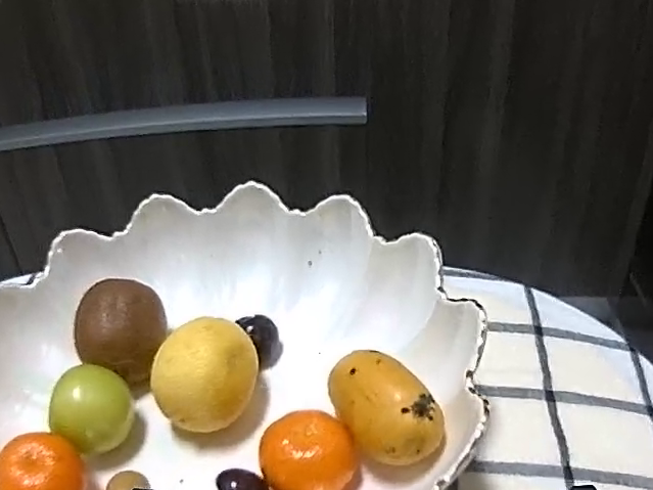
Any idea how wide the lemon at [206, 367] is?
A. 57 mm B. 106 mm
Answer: A
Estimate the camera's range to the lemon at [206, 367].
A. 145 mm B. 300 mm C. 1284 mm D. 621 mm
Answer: B
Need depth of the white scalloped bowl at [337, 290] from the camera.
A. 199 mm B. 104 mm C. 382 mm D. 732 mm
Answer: C
